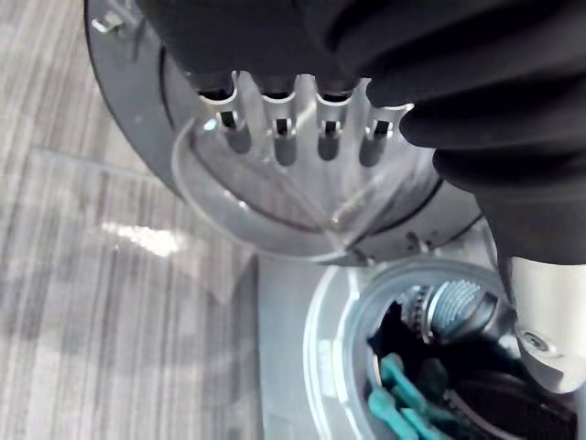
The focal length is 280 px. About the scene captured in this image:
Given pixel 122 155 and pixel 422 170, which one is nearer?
pixel 422 170

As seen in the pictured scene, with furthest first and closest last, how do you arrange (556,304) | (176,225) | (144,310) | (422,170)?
(176,225) → (144,310) → (422,170) → (556,304)

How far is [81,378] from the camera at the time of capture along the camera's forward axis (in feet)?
1.564

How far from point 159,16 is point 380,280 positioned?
1.490 feet

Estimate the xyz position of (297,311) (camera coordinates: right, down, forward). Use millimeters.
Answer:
(-10, 176, 584)

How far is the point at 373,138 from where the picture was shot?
148 mm

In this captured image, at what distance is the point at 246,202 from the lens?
0.382 m

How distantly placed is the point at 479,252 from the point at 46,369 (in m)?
0.685

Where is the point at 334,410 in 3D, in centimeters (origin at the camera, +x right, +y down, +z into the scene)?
(5.7, 32.2, 49.0)

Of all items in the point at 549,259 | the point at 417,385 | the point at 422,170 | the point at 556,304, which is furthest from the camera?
the point at 417,385

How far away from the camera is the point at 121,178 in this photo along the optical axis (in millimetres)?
613

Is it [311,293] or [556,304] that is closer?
[556,304]

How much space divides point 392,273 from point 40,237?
622 mm

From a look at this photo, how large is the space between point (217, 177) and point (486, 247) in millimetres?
352

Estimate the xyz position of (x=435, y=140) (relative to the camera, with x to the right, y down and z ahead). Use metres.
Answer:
(0.034, -0.022, 0.071)

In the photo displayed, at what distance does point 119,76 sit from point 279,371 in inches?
23.00

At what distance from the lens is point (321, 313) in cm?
54.0

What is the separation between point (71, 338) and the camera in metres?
0.484

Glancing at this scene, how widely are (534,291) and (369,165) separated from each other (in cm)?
10.4

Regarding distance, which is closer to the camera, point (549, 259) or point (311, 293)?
point (549, 259)

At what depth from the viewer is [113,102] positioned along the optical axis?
0.319m

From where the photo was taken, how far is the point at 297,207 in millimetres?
354

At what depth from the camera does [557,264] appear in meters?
0.098
